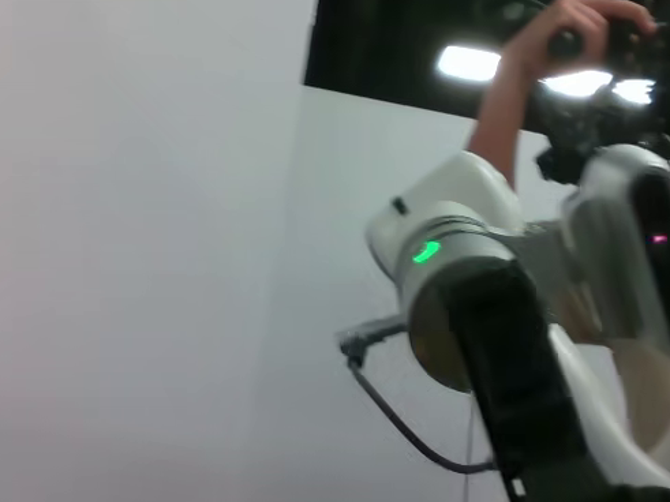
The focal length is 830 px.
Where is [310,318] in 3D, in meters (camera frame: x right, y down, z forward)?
(-0.041, 0.113, 1.387)

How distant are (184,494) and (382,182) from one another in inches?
31.65

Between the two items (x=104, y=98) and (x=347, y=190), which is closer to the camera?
(x=104, y=98)

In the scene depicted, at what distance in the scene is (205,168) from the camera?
0.836 meters

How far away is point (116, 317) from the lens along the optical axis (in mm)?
792

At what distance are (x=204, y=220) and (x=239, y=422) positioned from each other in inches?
7.86

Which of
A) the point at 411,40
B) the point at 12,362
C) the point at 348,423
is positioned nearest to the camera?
the point at 12,362

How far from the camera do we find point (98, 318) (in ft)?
2.586

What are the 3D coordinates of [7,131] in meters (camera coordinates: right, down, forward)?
(-0.309, -0.113, 0.797)

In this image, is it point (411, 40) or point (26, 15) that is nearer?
point (26, 15)

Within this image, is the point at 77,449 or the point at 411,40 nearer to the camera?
the point at 77,449

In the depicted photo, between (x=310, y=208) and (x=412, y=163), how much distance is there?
20.8 cm

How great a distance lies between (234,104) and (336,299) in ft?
1.991

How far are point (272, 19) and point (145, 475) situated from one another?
0.475 meters

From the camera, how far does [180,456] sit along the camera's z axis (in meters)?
0.784

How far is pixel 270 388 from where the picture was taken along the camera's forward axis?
1343 mm

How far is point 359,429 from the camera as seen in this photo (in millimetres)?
1358

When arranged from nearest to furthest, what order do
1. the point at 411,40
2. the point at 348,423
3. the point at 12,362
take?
the point at 12,362, the point at 348,423, the point at 411,40

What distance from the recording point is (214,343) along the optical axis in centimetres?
81.0

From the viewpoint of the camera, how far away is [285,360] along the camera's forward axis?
1.360 meters

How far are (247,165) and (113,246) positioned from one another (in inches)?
6.06

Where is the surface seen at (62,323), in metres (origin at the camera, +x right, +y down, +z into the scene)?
(-0.252, 0.067, 0.780)

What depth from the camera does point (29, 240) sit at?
78.5cm
